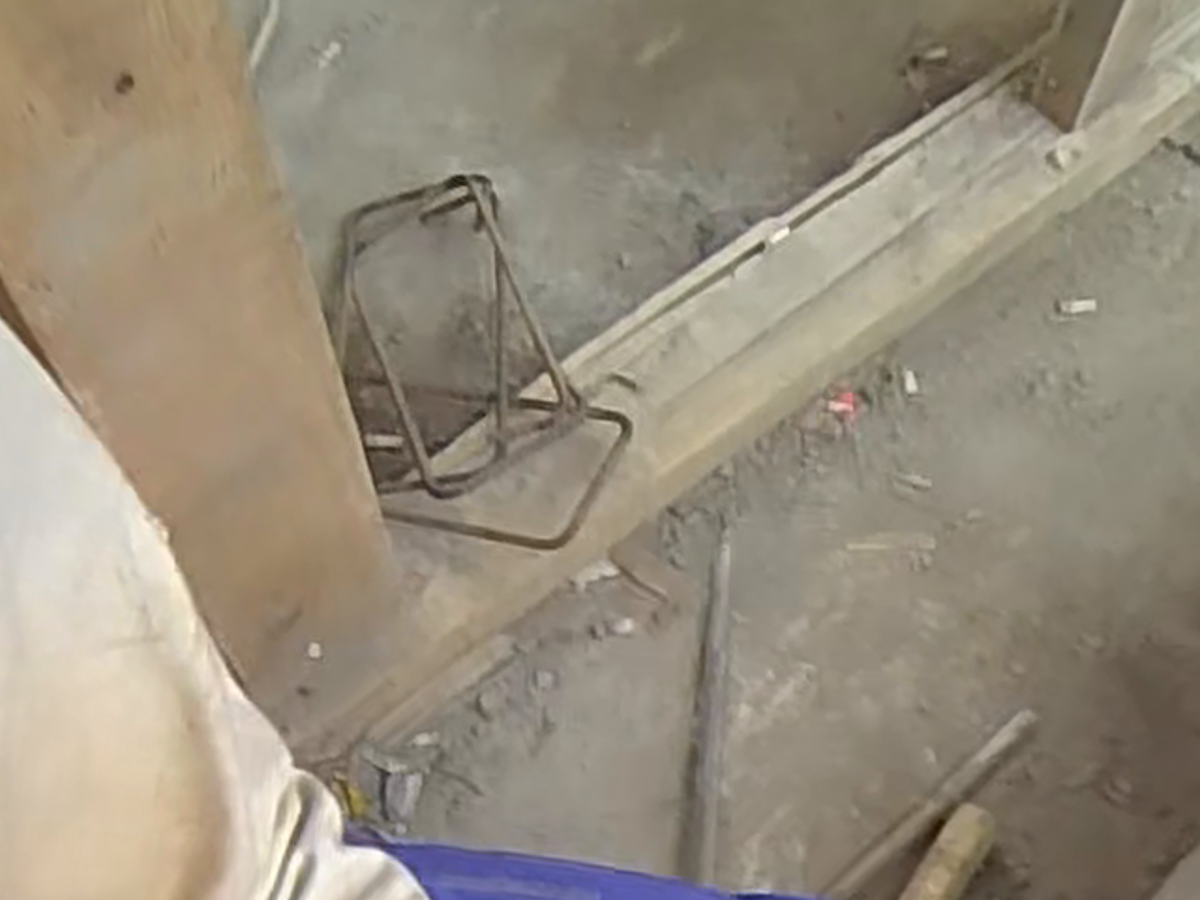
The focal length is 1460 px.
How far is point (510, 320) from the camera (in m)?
0.967
